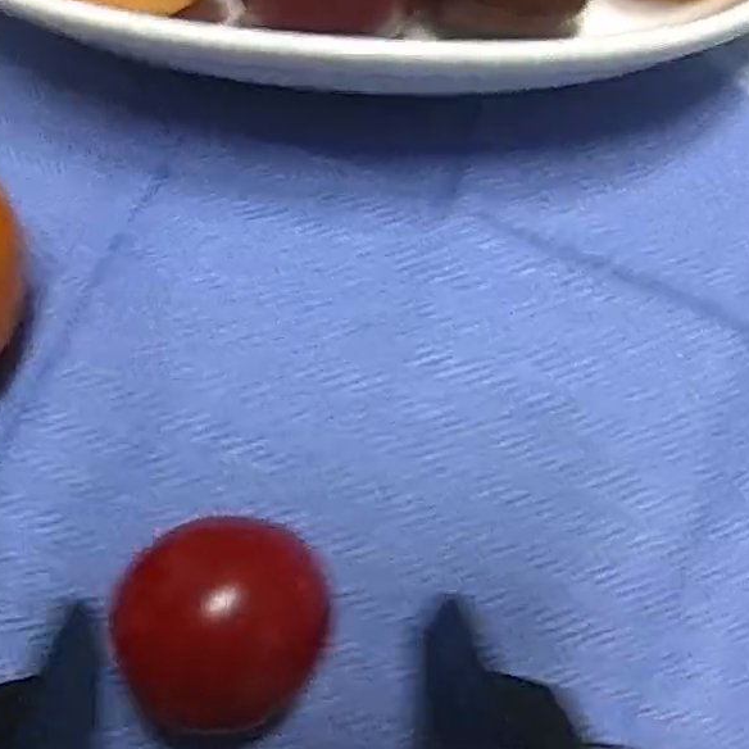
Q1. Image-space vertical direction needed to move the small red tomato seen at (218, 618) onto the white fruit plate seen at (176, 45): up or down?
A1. up

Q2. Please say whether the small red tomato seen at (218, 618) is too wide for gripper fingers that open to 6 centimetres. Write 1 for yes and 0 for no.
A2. 0

